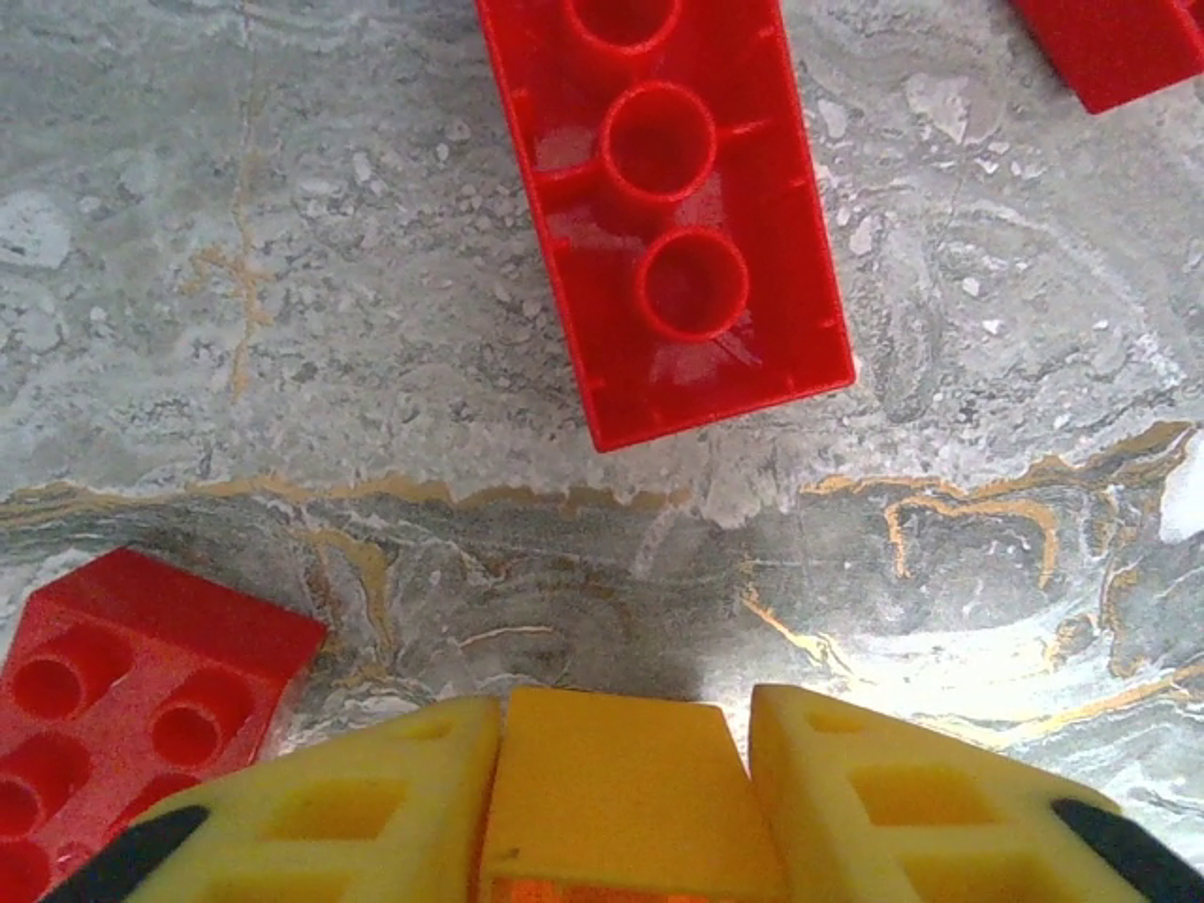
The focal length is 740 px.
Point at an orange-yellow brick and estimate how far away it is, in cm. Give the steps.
Position in the image: (602, 753)
Edge pixels: (491, 795), (753, 795)
Size in pixels = 753 - 491 = 262 px
Actual size: about 3.1 cm
Depth = focal length * actual size / size in pixels = 740 * 3.1 / 262 = 8.8 cm
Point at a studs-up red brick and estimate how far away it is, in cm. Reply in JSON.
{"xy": [113, 706], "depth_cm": 9.0}
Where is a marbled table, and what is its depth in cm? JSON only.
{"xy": [283, 339], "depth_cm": 10.2}
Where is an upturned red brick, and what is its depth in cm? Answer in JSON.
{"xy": [659, 207], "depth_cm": 8.3}
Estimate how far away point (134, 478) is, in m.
0.104
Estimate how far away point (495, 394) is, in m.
0.106
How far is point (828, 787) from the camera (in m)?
0.065
